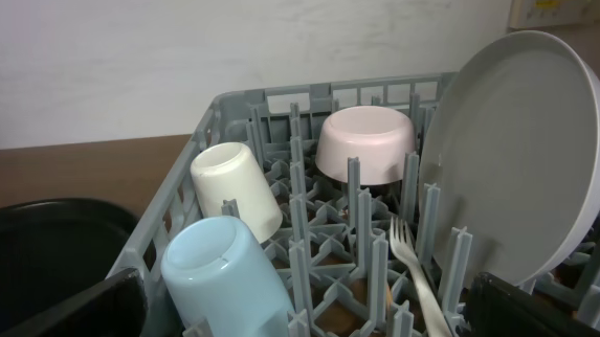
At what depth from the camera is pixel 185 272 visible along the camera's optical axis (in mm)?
189

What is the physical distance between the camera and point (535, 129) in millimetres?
219

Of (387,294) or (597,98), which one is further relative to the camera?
(387,294)

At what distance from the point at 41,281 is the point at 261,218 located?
230 millimetres

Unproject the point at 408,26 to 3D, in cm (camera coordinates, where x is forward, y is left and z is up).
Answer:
(53.8, -17.6, 22.8)

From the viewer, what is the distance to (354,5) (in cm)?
52.3

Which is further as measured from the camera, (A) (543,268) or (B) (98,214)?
(B) (98,214)

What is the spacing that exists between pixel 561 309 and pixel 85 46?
0.701 m

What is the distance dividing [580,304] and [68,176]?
0.645 m

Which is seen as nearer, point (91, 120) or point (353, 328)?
point (353, 328)

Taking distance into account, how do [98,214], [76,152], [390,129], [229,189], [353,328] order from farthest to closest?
[76,152] → [98,214] → [390,129] → [229,189] → [353,328]

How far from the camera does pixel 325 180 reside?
1.330 ft

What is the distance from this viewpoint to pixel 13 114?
61.6 centimetres

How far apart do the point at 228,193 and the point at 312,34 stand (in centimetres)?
35.4

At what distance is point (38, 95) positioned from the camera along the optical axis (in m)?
0.598

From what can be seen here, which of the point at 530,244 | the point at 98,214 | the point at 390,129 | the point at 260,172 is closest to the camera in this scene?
the point at 530,244

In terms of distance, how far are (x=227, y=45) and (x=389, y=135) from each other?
0.342 meters

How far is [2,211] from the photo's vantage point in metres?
0.422

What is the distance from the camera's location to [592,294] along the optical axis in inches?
8.87

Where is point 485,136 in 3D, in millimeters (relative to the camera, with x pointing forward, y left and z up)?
(265, -147, 25)

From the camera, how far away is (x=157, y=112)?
24.15 inches

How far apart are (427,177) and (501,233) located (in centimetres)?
10.2

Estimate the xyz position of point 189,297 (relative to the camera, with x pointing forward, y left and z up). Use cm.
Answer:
(18.8, 6.1, -7.1)
